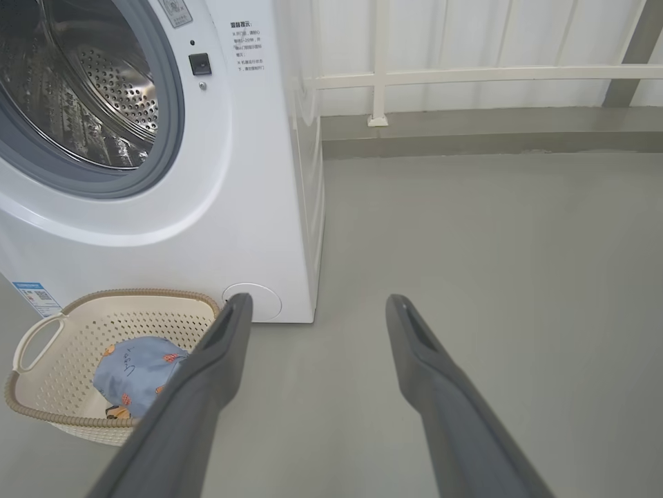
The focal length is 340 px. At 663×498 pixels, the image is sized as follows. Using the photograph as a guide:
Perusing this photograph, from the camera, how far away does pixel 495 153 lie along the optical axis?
4.027 ft

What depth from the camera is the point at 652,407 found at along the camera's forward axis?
1.693ft

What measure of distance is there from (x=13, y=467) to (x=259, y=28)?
728 mm

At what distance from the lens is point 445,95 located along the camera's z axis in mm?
1405

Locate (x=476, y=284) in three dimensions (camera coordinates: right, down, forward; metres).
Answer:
(0.308, 0.077, 0.742)

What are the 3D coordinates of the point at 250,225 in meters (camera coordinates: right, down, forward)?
(-0.123, -0.035, 0.508)

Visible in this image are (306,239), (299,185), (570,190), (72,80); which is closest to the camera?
(299,185)

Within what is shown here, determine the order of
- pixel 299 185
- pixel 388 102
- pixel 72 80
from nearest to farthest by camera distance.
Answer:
pixel 299 185, pixel 72 80, pixel 388 102

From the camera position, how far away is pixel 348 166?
1237 mm

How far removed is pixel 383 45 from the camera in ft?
3.884

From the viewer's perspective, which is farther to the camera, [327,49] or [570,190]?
[327,49]

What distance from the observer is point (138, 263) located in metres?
0.563

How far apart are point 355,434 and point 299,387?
122 millimetres

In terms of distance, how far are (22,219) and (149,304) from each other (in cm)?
23.9

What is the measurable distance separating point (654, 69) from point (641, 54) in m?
0.076

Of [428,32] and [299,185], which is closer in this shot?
[299,185]

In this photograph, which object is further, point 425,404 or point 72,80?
point 72,80

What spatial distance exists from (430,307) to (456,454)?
0.662 m

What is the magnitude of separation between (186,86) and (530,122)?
4.033ft

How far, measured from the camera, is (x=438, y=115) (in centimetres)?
137.3

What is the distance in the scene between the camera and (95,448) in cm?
48.8

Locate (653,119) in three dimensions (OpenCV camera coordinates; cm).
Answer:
(110.2, -44.3, 122.3)

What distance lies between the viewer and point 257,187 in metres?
0.468
